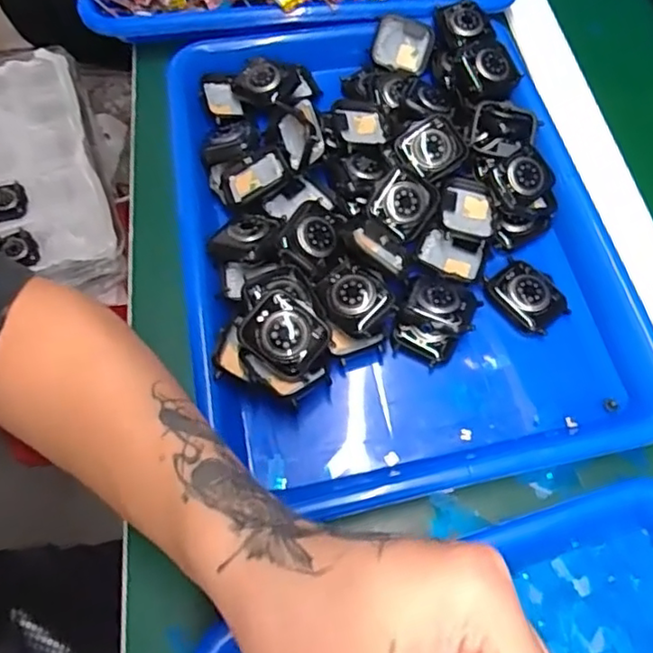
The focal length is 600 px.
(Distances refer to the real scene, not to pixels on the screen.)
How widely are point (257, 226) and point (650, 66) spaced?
0.743 metres

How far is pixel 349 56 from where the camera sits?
1.429 feet

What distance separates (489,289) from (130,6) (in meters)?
0.351

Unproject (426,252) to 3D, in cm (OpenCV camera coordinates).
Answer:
(6.2, -4.6, 36.6)

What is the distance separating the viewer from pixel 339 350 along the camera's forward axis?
0.332m

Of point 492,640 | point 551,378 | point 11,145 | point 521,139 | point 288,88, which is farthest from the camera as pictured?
point 11,145

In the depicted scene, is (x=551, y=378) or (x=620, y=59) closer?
(x=551, y=378)

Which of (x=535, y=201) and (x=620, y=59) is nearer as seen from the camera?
(x=535, y=201)

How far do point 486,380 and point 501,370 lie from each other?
1.0cm

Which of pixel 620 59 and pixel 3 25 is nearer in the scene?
pixel 620 59

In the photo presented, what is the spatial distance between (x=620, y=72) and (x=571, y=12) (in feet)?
0.448

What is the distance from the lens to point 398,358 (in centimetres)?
34.5

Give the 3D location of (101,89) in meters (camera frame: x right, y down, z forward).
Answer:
(-0.512, -0.544, 1.384)

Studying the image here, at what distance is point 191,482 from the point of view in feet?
0.759

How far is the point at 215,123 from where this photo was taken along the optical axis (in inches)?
15.92

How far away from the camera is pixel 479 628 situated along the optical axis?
0.574ft

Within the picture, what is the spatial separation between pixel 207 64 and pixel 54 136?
1.231 ft

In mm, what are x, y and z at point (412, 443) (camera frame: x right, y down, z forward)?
(47, 62, 328)

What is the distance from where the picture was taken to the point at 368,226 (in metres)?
0.365

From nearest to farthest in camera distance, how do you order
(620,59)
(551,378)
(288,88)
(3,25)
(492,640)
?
1. (492,640)
2. (551,378)
3. (288,88)
4. (620,59)
5. (3,25)

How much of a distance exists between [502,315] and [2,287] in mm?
272

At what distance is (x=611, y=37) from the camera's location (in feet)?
2.559

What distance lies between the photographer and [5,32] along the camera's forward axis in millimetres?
1297
